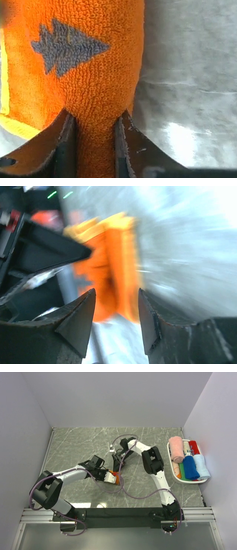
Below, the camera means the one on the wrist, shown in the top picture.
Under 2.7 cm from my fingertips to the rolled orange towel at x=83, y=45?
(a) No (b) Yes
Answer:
(a)
